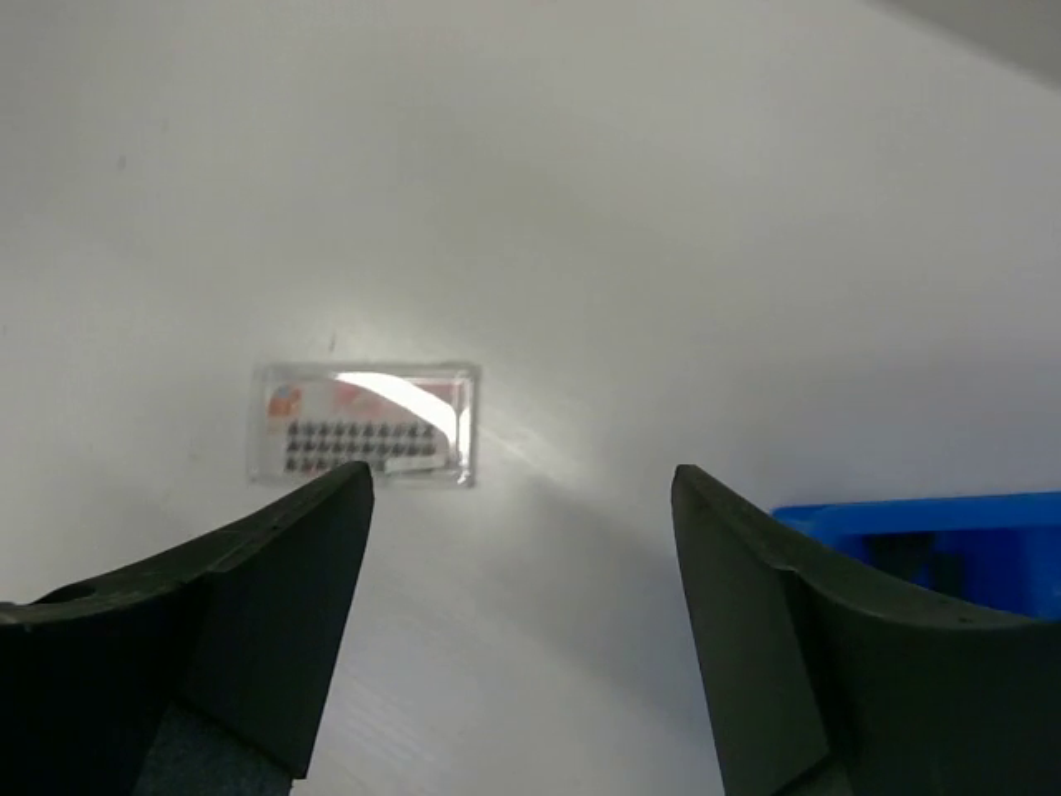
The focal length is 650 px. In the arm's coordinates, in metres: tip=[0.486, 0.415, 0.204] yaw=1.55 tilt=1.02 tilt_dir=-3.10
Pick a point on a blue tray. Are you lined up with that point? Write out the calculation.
Blue tray: at (1012, 563)
Going straight down, the gripper lands at: (572, 484)
Error right in the picture ≈ 0.182 m
Error up in the picture ≈ -0.032 m
Picture right, in the arm's axes = (cos(yaw), sin(yaw)) = (cos(1.55), sin(1.55)) = (0.021, 1.000)
Picture up, in the arm's axes = (-sin(yaw), cos(yaw)) = (-1.000, 0.021)
Move = error right × picture right + error up × picture up = 0.182 × (0.021, 1.000) + (-0.032) × (-1.000, 0.021) = (0.036, 0.181) m
Goal = tip + move = (0.486, 0.415) + (0.036, 0.181) = (0.522, 0.596) m
Distance to move = √(0.036² + 0.181²) = 0.185 m
Lined up (within 0.02 m)? 0.185 ≥ 0.02, so no
